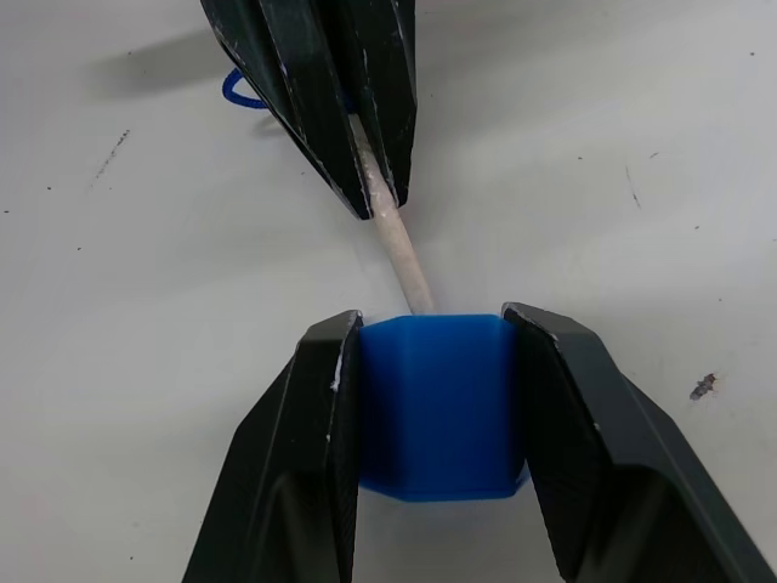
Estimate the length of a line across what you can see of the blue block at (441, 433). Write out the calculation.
Actual span ≈ 3.0 cm
Edge pixels: (439, 316), (443, 500)
Span in pixels = sqrt((443 - 439)^2 + (500 - 316)^2) = 184 px
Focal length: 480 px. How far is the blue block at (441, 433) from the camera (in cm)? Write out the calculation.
Depth = focal length * actual span / span in pixels = 480 * 3.0 / 184 = 7.8 cm
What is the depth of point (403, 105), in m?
0.09
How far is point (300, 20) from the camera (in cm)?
7.8
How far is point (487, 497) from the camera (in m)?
0.08
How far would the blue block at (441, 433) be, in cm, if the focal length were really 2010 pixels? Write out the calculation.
Depth = focal length * actual span / span in pixels = 2010 * 3.0 / 184 = 32.8 cm
